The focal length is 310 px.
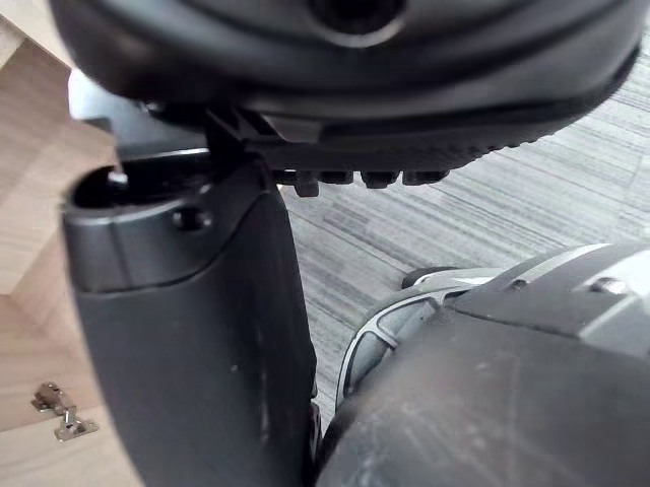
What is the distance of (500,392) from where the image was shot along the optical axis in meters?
0.060

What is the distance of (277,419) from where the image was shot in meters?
0.062

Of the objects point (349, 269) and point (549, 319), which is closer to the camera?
point (549, 319)

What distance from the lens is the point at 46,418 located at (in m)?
0.408

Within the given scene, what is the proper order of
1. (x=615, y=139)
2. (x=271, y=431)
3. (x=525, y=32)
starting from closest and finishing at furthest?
(x=525, y=32) < (x=271, y=431) < (x=615, y=139)

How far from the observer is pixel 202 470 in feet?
0.184

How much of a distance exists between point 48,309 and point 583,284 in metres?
0.818

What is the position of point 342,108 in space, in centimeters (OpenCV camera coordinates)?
(0.2, -2.3, 5.0)

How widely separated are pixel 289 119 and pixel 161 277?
3.4 centimetres

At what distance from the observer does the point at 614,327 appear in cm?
6.0

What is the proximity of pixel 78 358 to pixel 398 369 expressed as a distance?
69.2 cm

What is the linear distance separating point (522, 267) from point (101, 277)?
116 millimetres

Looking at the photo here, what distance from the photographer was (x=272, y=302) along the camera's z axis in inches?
2.44

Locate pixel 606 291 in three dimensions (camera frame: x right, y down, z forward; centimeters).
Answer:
(6.5, 1.0, 7.2)

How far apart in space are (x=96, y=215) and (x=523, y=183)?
26.43 inches

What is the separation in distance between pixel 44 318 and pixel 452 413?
797mm

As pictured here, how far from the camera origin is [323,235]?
0.627 m

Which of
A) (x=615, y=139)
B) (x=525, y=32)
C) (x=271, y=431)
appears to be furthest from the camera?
(x=615, y=139)

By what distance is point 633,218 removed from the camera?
1.712 feet

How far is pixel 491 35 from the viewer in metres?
0.041

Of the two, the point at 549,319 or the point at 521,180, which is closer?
the point at 549,319

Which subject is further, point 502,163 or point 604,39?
point 502,163

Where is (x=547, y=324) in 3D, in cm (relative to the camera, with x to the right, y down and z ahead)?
(4.9, 1.7, 6.9)
